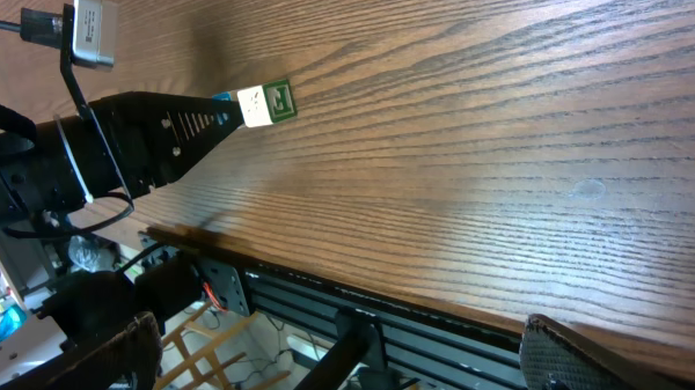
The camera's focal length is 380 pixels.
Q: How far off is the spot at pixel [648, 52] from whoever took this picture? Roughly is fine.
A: I'd estimate 17 cm.
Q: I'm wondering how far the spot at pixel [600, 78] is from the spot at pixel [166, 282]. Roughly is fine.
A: 44 cm or so.
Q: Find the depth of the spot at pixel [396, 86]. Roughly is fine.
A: 24 cm, roughly.
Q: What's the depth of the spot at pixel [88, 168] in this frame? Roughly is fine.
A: It's about 24 cm away.
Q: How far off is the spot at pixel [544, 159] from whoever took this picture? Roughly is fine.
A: Maybe 21 cm.
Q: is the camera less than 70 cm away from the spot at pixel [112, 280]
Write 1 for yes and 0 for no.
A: 1
